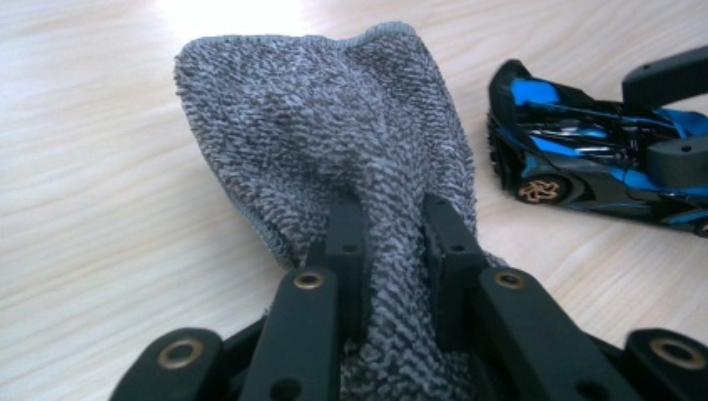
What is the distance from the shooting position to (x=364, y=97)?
0.115 metres

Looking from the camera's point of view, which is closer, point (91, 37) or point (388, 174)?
point (388, 174)

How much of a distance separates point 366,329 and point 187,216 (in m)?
0.106

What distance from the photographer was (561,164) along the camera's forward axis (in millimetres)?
158

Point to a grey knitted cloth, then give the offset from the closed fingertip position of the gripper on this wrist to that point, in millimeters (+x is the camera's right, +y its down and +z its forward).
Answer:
(334, 126), offset (-15, -28, -13)

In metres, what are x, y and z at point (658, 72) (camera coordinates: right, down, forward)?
(0.139, -0.059, 0.164)

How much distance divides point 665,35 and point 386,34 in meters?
0.293

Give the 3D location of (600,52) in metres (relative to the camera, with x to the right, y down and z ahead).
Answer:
(0.180, -0.109, 0.263)

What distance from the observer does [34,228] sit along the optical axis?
0.141 m

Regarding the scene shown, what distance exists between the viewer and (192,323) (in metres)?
0.128

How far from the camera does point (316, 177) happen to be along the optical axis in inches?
4.09

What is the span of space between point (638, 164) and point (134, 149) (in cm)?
22.9

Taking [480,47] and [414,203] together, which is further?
[480,47]

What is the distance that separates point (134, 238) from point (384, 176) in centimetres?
11.0

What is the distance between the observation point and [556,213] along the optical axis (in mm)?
176

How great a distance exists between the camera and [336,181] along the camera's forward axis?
0.329ft

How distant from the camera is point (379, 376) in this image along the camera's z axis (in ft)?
0.243

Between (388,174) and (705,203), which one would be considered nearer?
(388,174)
